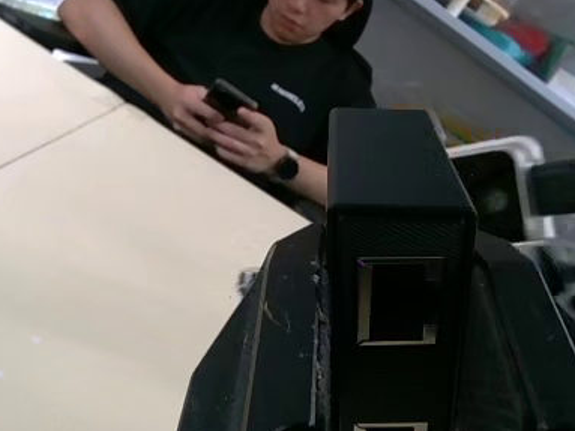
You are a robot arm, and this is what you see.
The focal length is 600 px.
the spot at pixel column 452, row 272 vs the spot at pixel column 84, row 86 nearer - the spot at pixel column 452, row 272
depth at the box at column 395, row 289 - 8.2cm
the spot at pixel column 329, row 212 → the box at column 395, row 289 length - 1.4cm
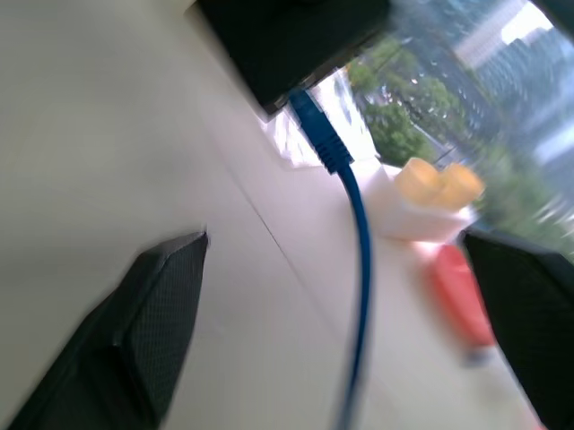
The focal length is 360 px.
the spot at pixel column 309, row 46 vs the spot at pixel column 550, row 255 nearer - the spot at pixel column 550, row 255
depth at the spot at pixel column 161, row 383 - 6.8cm
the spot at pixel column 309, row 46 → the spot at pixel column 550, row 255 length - 7.5cm
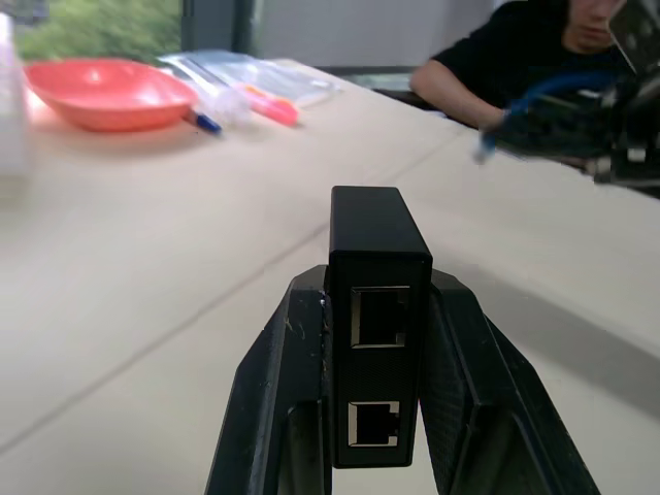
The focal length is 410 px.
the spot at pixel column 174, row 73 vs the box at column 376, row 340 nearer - the box at column 376, row 340
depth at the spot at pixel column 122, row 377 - 19.8cm
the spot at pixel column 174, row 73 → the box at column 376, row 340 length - 55.2cm
